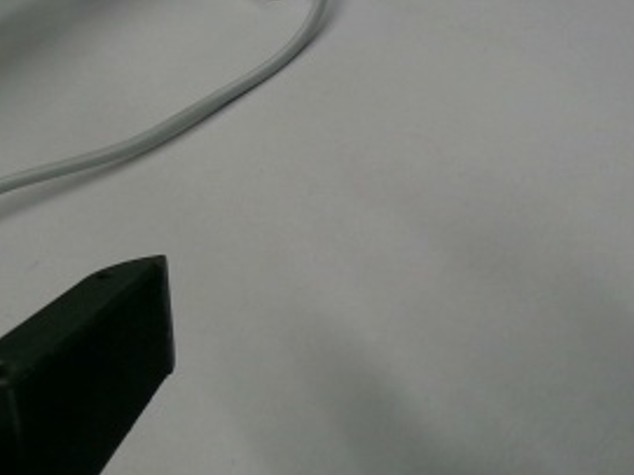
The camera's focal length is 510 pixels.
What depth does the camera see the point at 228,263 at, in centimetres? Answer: 20.2 cm
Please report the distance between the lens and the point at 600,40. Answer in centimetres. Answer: 21.7 cm
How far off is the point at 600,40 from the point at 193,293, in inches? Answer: 8.1 in
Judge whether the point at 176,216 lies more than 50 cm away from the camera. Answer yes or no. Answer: No
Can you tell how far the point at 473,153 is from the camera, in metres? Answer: 0.199 m
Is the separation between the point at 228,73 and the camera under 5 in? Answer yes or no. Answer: No
